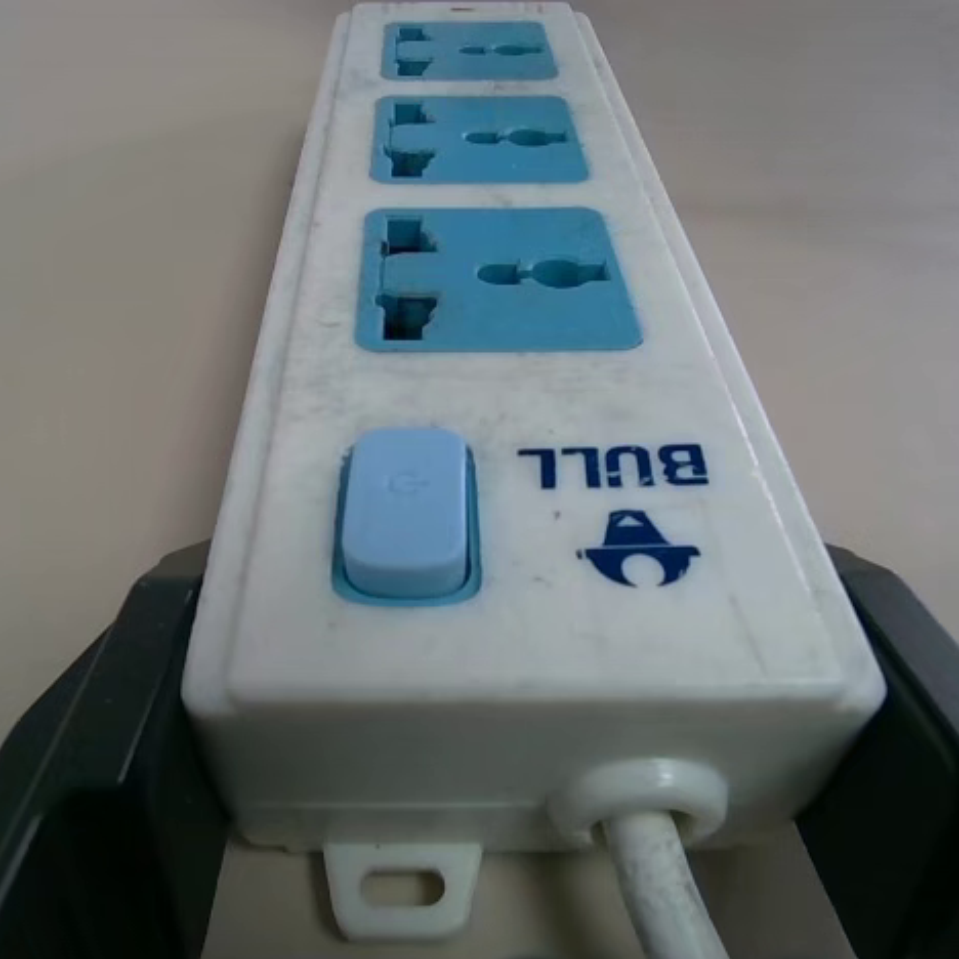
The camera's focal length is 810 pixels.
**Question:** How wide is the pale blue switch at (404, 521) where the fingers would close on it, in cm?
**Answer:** 1.1 cm

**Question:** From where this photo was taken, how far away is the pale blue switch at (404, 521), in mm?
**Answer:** 71 mm

